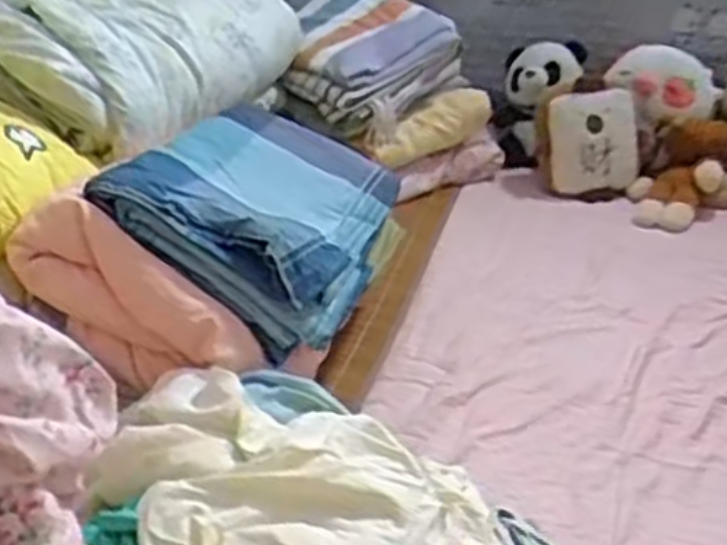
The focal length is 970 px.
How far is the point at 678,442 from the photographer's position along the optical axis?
1.112 m

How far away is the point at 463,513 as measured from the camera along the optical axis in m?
0.869

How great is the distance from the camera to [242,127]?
121.6cm

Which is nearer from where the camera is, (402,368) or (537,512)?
(537,512)

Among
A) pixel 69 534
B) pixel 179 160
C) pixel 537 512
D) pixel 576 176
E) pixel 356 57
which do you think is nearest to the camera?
pixel 69 534

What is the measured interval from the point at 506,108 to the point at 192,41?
716 millimetres

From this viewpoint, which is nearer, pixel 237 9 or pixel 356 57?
pixel 237 9

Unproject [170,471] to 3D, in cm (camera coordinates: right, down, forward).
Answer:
(-16.6, 17.1, 82.8)

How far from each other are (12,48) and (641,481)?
883 millimetres

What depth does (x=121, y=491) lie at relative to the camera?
0.828 meters

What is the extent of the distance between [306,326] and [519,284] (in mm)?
480

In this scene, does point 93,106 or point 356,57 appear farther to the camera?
point 356,57

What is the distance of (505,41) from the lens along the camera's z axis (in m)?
2.014

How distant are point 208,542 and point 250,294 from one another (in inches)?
11.83

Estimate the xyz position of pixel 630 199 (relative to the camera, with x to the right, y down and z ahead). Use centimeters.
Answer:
(45.8, -12.6, 169.1)

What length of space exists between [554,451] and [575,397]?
12.7 centimetres

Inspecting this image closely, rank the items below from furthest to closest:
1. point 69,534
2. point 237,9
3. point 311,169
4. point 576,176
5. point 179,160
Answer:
point 576,176 → point 237,9 → point 311,169 → point 179,160 → point 69,534

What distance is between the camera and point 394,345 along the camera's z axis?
1.248m

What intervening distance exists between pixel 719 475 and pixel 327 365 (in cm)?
44.4

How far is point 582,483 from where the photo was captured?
1041 mm

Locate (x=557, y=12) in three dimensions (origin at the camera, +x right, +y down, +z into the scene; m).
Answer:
(0.394, -0.529, 1.980)

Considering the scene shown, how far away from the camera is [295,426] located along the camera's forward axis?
2.838 feet

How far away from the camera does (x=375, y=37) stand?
1.550 m
